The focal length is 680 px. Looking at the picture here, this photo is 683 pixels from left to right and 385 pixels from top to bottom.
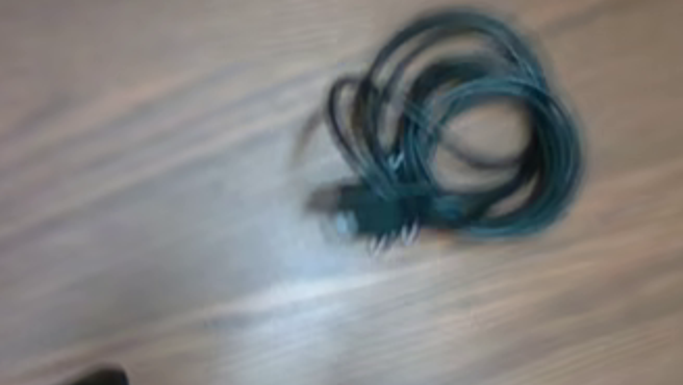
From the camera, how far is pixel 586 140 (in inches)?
15.86

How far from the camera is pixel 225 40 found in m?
0.381

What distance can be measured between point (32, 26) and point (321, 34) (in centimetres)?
14.2

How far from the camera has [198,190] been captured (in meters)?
0.364

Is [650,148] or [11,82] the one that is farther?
[650,148]

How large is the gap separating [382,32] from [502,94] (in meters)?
0.080

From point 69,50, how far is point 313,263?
0.531 ft

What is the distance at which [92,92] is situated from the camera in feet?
1.199

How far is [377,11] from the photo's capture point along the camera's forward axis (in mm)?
397

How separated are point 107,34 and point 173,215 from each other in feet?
0.328

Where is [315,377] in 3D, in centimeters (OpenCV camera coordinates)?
(-1.2, 9.4, 35.5)

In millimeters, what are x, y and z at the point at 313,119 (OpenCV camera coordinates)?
(-14, -40, 380)

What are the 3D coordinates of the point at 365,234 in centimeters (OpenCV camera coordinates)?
(1.4, 2.2, 37.0)

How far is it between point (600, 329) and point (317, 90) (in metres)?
0.215

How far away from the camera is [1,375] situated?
0.337 meters

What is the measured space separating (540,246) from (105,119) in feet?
0.796

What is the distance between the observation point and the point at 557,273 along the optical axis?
0.384 m

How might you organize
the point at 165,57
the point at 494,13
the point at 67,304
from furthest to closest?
1. the point at 494,13
2. the point at 165,57
3. the point at 67,304

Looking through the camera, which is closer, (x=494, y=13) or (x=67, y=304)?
(x=67, y=304)

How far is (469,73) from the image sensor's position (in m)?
0.391

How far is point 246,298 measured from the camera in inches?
14.09

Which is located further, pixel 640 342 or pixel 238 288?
pixel 640 342

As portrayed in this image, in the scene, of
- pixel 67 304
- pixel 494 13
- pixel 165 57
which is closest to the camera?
pixel 67 304
